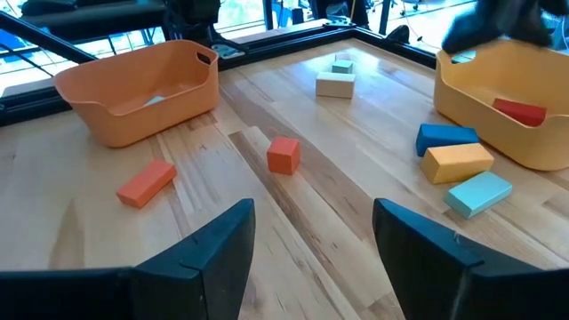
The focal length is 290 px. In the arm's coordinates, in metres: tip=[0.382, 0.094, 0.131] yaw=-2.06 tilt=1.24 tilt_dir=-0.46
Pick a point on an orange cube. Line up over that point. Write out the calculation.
Orange cube: at (283, 152)
Where the gripper would land: below the picture
Offset right in the picture ≈ -0.027 m
Offset up in the picture ≈ 0.181 m
Picture right, in the arm's axes = (cos(yaw), sin(yaw)) = (cos(-2.06), sin(-2.06)) = (-0.470, -0.883)
Picture up, in the arm's axes = (-sin(yaw), cos(yaw)) = (0.883, -0.470)
Move = offset right × picture right + offset up × picture up = -0.027 × (-0.470, -0.883) + 0.181 × (0.883, -0.470) = (0.173, -0.061) m
Goal = tip + move = (0.382, 0.094) + (0.173, -0.061) = (0.555, 0.033) m
Length of the move = √(0.173² + (-0.061)²) = 0.183 m
Lined up to begin with (within 0.02 m)? 0.183 ≥ 0.02, so no
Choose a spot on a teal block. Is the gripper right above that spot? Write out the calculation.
Teal block: at (484, 189)
Where the gripper would land: below the picture
Offset right in the picture ≈ 0.171 m
Offset up in the picture ≈ 0.130 m
Picture right, in the arm's axes = (cos(yaw), sin(yaw)) = (cos(-2.06), sin(-2.06)) = (-0.470, -0.883)
Picture up, in the arm's axes = (-sin(yaw), cos(yaw)) = (0.883, -0.470)
Move = offset right × picture right + offset up × picture up = 0.171 × (-0.470, -0.883) + 0.130 × (0.883, -0.470) = (0.034, -0.212) m
Goal = tip + move = (0.382, 0.094) + (0.034, -0.212) = (0.416, -0.118) m
Length of the move = √(0.034² + (-0.212)²) = 0.215 m
Lined up (within 0.02 m)? 0.215 ≥ 0.02, so no
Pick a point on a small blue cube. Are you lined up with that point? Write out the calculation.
Small blue cube: at (437, 134)
Where the gripper would land: below the picture
Offset right in the picture ≈ 0.151 m
Offset up in the picture ≈ 0.205 m
Picture right, in the arm's axes = (cos(yaw), sin(yaw)) = (cos(-2.06), sin(-2.06)) = (-0.470, -0.883)
Picture up, in the arm's axes = (-sin(yaw), cos(yaw)) = (0.883, -0.470)
Move = offset right × picture right + offset up × picture up = 0.151 × (-0.470, -0.883) + 0.205 × (0.883, -0.470) = (0.110, -0.230) m
Goal = tip + move = (0.382, 0.094) + (0.110, -0.230) = (0.492, -0.136) m
Length of the move = √(0.110² + (-0.230)²) = 0.255 m
Lined up (within 0.02 m)? 0.255 ≥ 0.02, so no
